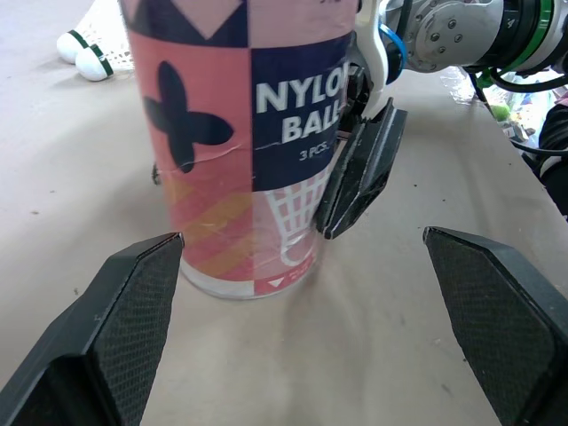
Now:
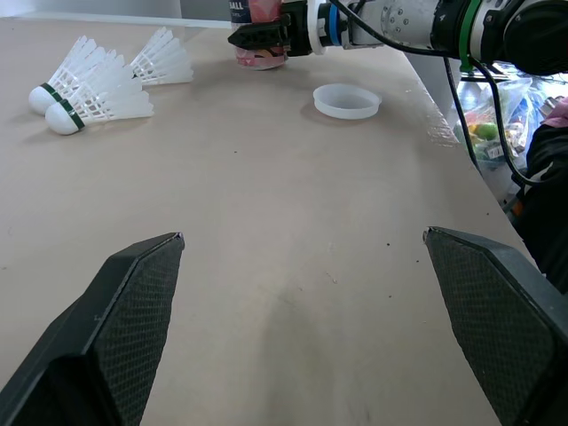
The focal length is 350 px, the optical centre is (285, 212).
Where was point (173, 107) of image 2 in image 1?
hidden
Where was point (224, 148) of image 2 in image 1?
hidden
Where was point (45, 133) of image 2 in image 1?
[75, 79]
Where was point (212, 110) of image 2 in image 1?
hidden
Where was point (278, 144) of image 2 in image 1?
hidden
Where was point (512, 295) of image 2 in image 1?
on the gripper
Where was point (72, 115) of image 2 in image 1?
[102, 61]
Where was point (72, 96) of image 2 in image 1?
[99, 44]
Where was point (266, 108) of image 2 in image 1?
hidden
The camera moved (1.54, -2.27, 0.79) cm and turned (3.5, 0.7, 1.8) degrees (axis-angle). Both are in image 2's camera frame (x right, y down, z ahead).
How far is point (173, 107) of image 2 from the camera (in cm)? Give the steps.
Same point in image 1: hidden, so can't triangulate
Depth ≈ 34.0 cm
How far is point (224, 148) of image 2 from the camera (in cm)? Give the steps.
Same point in image 1: hidden, so can't triangulate
Depth ≈ 27.8 cm
